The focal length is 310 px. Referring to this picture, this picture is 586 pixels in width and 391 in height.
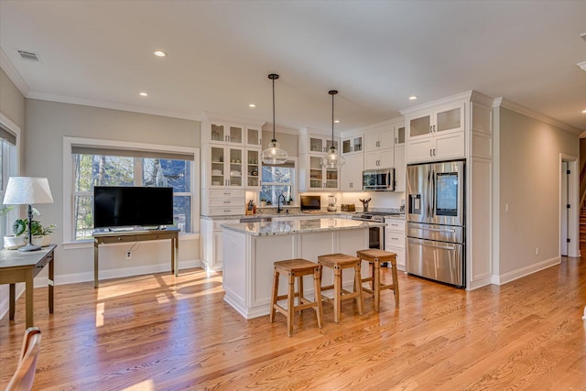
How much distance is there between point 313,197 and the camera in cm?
683

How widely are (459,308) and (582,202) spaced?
6515 millimetres

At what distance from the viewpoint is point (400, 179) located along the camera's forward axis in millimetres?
5602

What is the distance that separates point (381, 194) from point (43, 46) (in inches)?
220

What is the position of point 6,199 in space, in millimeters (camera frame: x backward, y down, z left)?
(-2857, 34, 2622)

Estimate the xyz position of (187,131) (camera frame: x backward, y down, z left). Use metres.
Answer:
(-5.29, -1.09, 1.79)

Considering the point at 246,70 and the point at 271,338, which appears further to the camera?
the point at 246,70

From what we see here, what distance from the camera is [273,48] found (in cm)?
287

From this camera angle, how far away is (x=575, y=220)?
6.23m

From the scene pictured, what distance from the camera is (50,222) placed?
431cm

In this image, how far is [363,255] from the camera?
358 cm

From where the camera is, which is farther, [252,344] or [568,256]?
[568,256]

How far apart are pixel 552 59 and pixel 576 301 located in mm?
2785

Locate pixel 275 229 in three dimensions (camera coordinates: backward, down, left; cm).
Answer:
(-322, 35, 18)

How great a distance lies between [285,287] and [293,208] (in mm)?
3222

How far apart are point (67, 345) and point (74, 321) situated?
0.55m

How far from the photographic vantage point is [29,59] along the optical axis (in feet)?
10.3

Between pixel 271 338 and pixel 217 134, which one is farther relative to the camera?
pixel 217 134

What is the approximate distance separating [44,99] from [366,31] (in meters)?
4.32

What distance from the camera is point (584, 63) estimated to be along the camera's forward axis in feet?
9.71

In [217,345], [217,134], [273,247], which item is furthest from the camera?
[217,134]

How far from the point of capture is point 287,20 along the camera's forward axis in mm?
2430

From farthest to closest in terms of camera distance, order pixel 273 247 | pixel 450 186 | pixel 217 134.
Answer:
1. pixel 217 134
2. pixel 450 186
3. pixel 273 247
